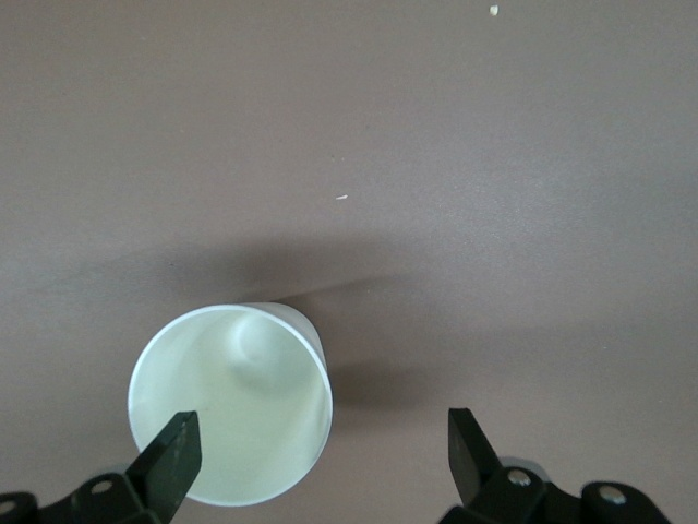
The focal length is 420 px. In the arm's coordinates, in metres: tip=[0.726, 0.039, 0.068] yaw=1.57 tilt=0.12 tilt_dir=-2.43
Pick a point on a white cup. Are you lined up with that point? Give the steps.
White cup: pixel (243, 365)
Spot straight below the gripper: (323, 417)
Error right in the image ≈ -0.054 m
Error up in the image ≈ 0.002 m
Image right, in the arm's axes = (cos(yaw), sin(yaw)) = (cos(1.57), sin(1.57)) = (0.001, 1.000)
Image up, in the arm's axes = (-sin(yaw), cos(yaw)) = (-1.000, 0.001)
Move = error right * image right + error up * image up = -0.054 * (0.001, 1.000) + 0.002 * (-1.000, 0.001) = (-0.002, -0.054) m
Target = tip + move = (0.726, 0.039) + (-0.002, -0.054) = (0.724, -0.015) m
Length of the move = sqrt((-0.002)^2 + (-0.054)^2) = 0.054 m
Lined up (within 0.02 m)? 0.054 >= 0.02, so no
